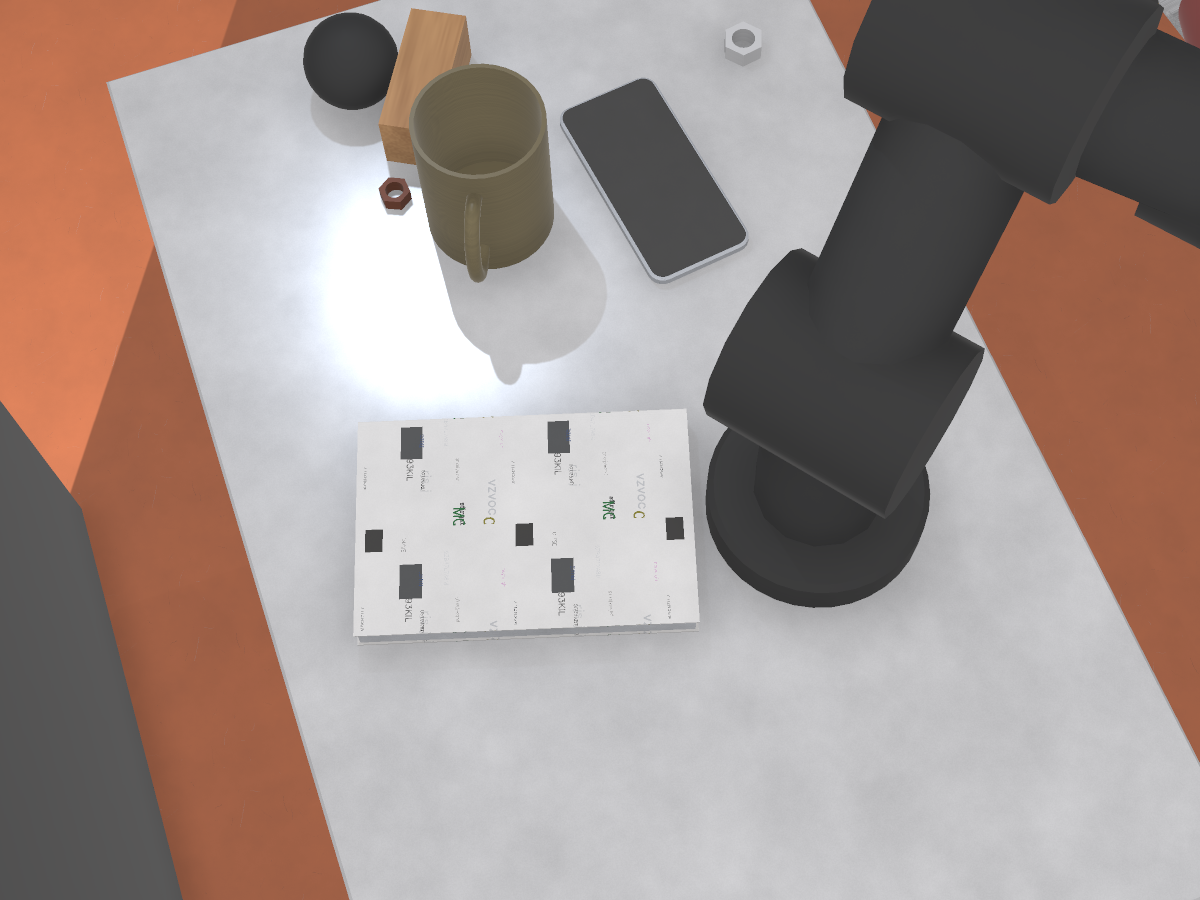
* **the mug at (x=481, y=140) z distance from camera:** 1215 millimeters
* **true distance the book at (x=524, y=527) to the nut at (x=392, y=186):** 278 millimeters
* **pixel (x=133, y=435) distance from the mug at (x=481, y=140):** 816 millimeters
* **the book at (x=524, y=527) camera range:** 1110 millimeters
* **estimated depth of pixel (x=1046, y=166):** 825 millimeters
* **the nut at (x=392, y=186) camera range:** 1231 millimeters
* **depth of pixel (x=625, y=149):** 1236 millimeters
